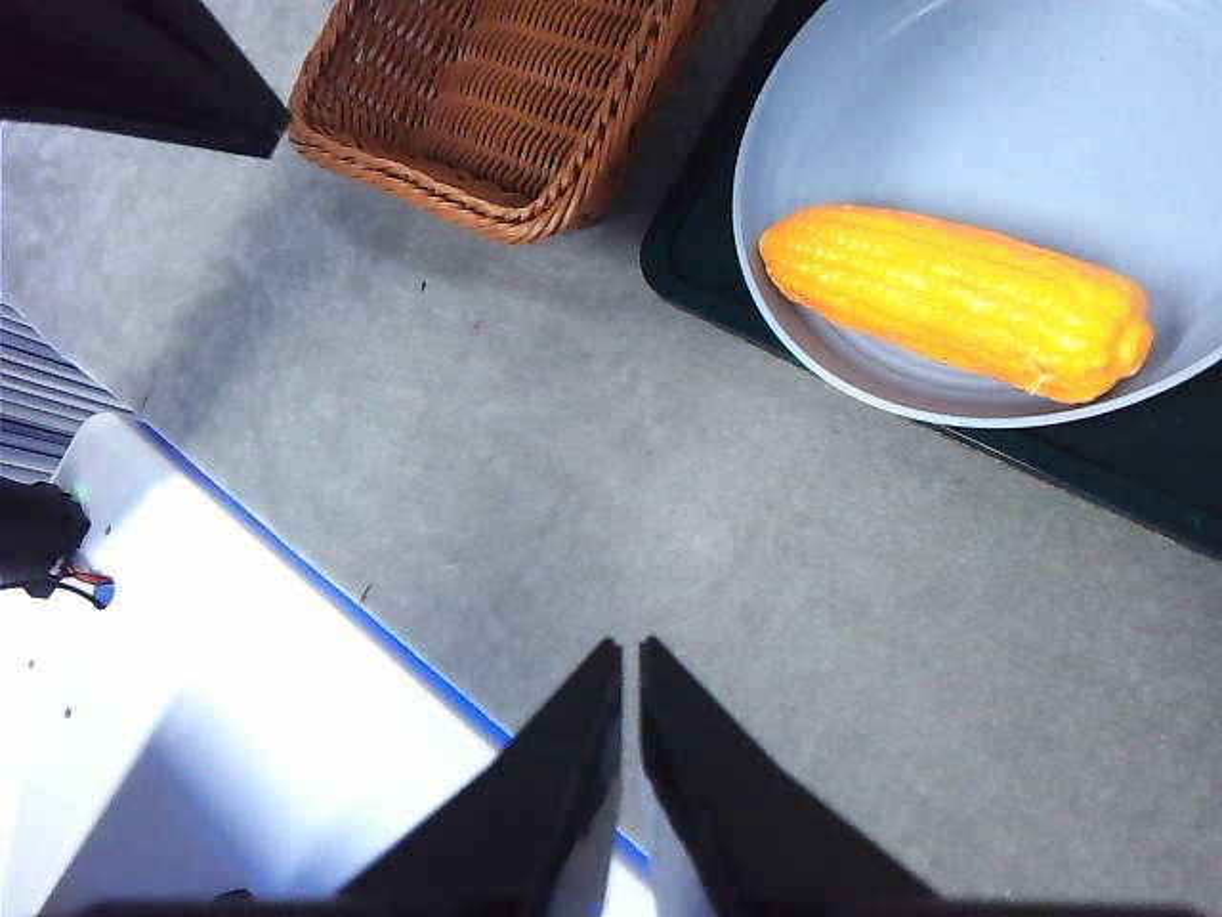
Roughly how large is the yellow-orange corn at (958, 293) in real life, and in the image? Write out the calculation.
Actual size ~ 13.3 cm
Opposite edges: (767, 230), (1146, 356)
Size in the image = sqrt((1146 - 767)**2 + (356 - 230)**2) = 399 px
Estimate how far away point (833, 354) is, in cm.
32.1
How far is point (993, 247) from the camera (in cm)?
28.0
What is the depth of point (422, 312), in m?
0.44
